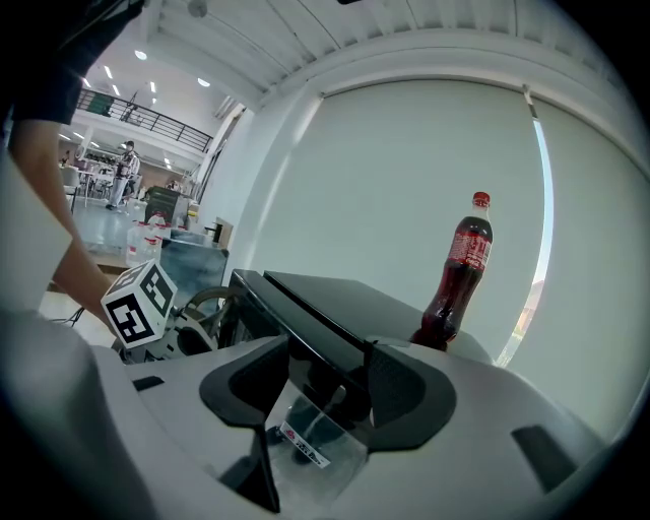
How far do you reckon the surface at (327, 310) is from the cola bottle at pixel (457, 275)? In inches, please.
Roughly 7.1in.
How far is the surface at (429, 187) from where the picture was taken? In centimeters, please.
The surface at (429, 187) sits about 56.7cm away.
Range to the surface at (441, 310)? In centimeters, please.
17.9cm.
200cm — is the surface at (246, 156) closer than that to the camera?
Yes.
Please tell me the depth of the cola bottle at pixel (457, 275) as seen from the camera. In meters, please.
Close to 0.170m.
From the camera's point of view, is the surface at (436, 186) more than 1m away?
No.
